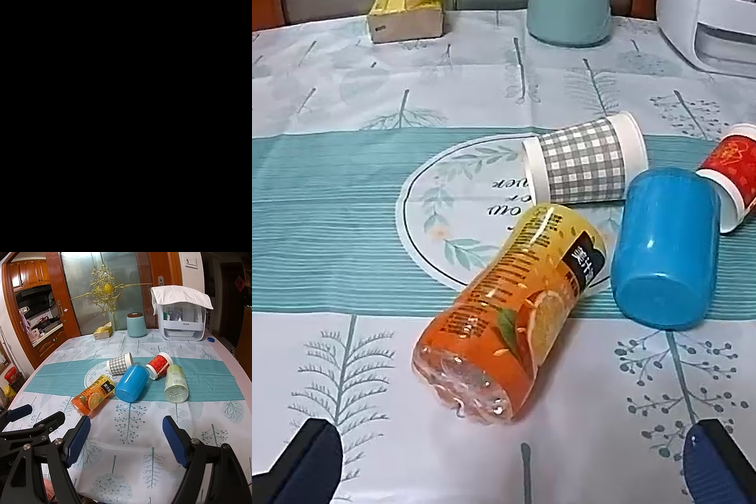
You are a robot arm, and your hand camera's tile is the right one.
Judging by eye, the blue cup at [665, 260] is 28.5 cm from the camera.
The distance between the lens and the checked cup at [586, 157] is 35.4 cm.
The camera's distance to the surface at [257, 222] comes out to 38.5 cm.
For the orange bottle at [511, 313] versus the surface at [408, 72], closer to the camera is the orange bottle at [511, 313].
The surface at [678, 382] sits 28.6 cm from the camera.
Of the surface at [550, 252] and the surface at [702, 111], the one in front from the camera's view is the surface at [550, 252].
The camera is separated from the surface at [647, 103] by 52.7 cm.
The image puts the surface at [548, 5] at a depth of 59.7 cm.
